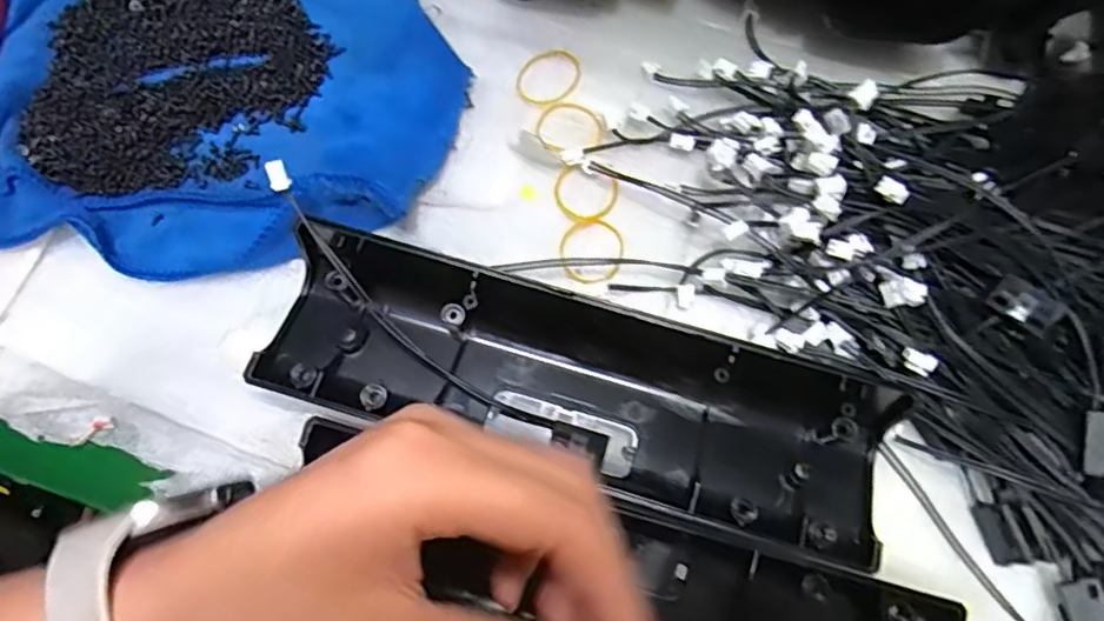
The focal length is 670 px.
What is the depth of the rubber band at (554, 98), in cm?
32.1
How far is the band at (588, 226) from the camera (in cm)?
29.9
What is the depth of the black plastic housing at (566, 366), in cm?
27.1
